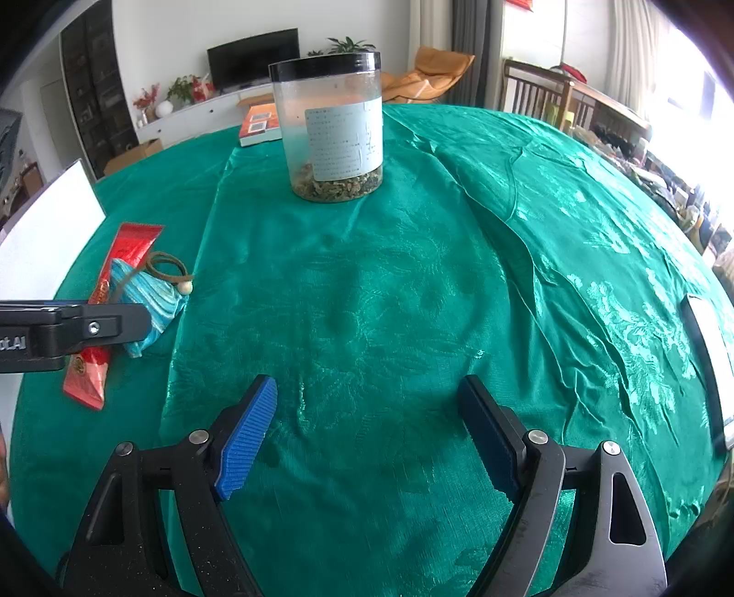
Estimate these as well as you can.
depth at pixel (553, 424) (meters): 0.10
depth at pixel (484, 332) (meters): 0.13
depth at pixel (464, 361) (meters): 0.13
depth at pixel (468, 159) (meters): 0.27
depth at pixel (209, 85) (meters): 1.78
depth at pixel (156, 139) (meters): 1.86
